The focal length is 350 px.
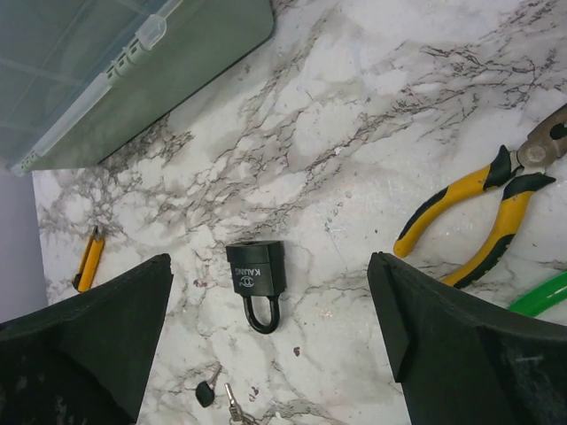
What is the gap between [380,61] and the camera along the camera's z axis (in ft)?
0.85

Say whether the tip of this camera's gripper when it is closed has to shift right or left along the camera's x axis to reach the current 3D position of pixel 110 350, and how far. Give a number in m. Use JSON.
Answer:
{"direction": "left", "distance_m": 0.044}

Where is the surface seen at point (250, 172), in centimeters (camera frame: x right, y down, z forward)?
(-3.6, -4.3, 34.7)

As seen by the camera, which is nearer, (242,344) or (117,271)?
(242,344)

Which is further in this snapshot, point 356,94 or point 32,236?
point 32,236

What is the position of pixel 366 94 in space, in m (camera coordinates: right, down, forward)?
(0.062, -0.094, 0.268)

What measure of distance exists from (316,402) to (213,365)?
5.55 inches

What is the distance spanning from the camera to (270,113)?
328 millimetres

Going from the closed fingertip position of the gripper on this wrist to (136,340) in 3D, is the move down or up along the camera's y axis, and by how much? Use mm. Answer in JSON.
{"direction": "down", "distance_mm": 22}

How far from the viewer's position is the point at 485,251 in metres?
0.21

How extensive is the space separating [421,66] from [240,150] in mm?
184

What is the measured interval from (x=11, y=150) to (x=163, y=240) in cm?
20.5

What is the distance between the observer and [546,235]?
20.4 cm

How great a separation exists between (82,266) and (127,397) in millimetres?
543

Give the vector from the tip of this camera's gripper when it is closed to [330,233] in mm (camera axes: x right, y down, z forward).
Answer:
(44, -4, 146)

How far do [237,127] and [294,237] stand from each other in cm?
12.9

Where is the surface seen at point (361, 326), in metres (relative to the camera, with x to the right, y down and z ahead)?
(0.061, 0.091, 0.282)

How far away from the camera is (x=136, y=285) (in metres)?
0.11

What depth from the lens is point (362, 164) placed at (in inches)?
10.77

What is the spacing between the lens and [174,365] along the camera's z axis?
1.472 feet

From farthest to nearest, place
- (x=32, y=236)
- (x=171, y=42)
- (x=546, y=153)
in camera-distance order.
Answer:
1. (x=32, y=236)
2. (x=171, y=42)
3. (x=546, y=153)

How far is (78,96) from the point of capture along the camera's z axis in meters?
0.32

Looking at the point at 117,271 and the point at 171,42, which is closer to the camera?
the point at 171,42

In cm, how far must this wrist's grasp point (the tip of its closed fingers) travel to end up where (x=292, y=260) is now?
17.4

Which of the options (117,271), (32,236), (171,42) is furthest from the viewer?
(32,236)

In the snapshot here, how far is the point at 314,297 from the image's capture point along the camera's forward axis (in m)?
0.31
